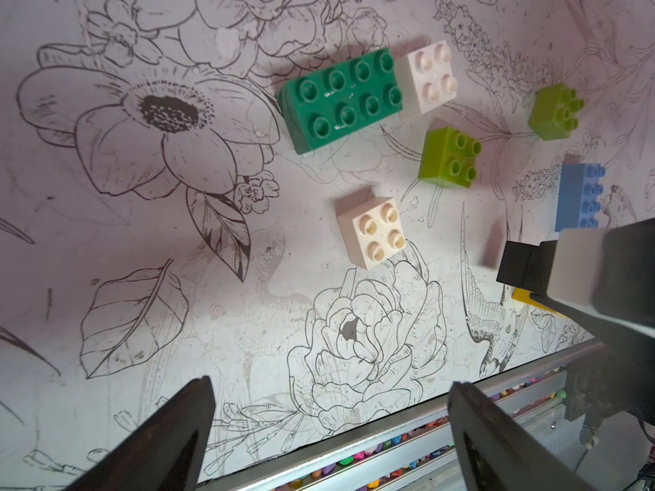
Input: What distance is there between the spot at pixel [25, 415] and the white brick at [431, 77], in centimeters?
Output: Estimated: 25.4 centimeters.
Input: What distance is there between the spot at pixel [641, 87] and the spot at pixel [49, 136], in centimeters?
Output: Estimated: 53.0 centimeters.
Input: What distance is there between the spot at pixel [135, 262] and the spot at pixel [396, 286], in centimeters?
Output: Estimated: 15.7 centimeters.
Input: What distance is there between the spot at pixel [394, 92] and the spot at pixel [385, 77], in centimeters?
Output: Estimated: 0.9 centimeters.
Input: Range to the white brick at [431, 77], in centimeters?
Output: I'd estimate 16.0 centimeters.
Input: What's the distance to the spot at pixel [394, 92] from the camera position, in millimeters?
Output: Close to 150 millimeters.
